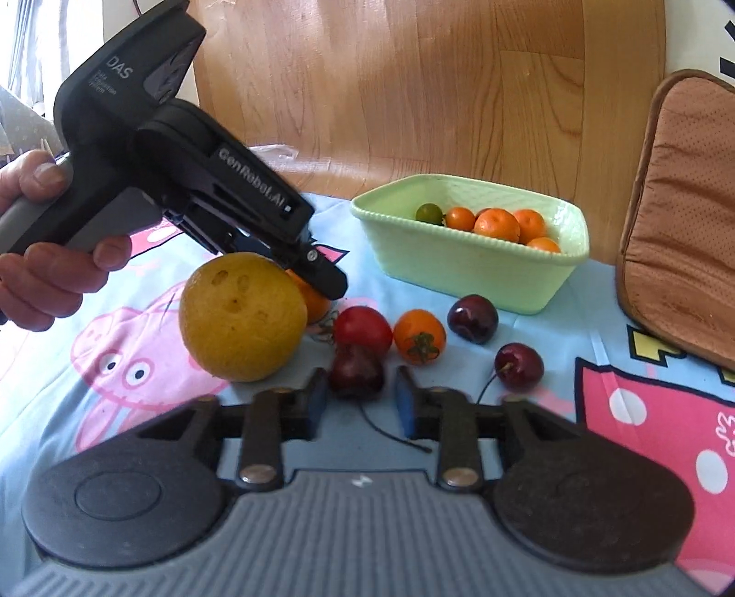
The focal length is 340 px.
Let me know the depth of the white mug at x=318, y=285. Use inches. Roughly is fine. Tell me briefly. I can't find the white mug in this picture.
Tell me the distance from the camera to the large yellow fruit. Use inches. Roughly is fine. Tell me briefly. It's roughly 6 inches from the lens.
Locate a dark plum with one point. x=356, y=373
Can the camera see the orange tomato right now? Yes.
Between the point at x=352, y=47 and the point at x=460, y=28, what's closest to the camera? Tell me briefly. The point at x=460, y=28.
At which pixel can you see a red tomato, and how far away, in inches? x=362, y=329, 7 inches
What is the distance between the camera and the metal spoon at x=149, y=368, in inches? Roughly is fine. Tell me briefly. I don't see any metal spoon in this image.
Q: distance between the point at x=316, y=29 and the point at x=242, y=126, in inches? Roughly is fine. Tell me briefly. Roughly 10 inches.
